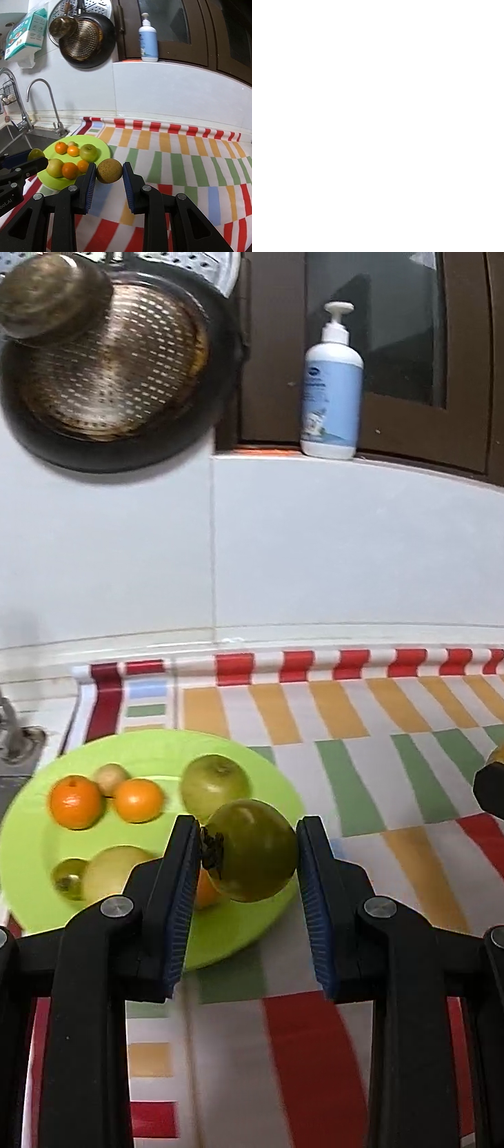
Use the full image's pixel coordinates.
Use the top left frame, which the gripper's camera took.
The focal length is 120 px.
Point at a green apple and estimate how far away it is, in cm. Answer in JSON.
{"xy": [88, 152], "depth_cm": 29.8}
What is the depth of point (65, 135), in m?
0.488
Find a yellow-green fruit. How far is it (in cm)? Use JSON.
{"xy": [54, 167], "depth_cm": 25.9}
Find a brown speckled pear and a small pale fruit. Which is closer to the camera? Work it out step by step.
Brown speckled pear: pixel (110, 173), depth ≈ 10.2 cm
Small pale fruit: pixel (72, 143), depth ≈ 36.2 cm
Depths: 10.2 < 36.2
Closer: brown speckled pear
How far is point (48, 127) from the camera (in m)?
0.558
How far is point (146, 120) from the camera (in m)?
0.417
